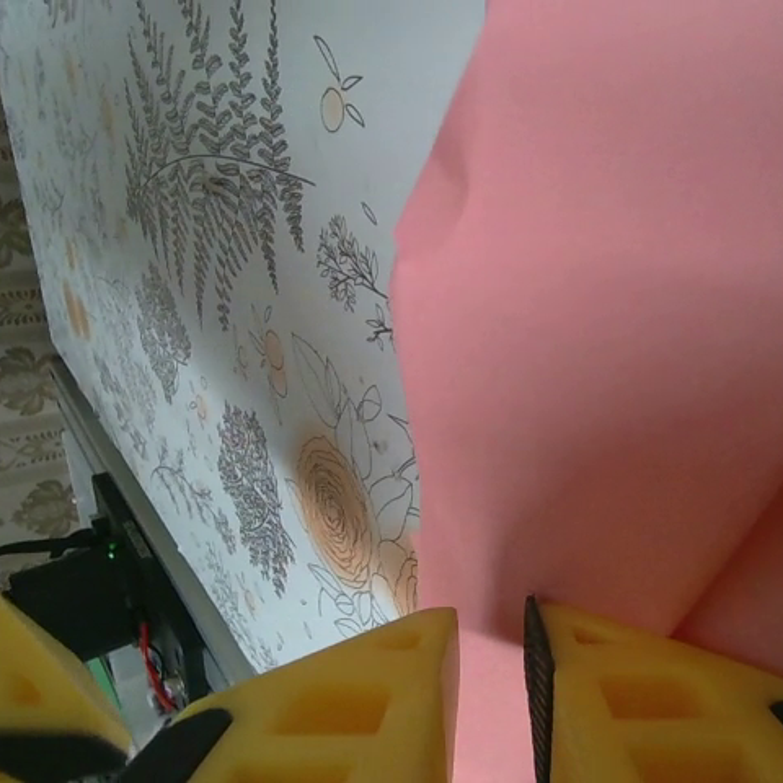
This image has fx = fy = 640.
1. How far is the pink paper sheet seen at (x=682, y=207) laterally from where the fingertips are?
Right 1.9cm.
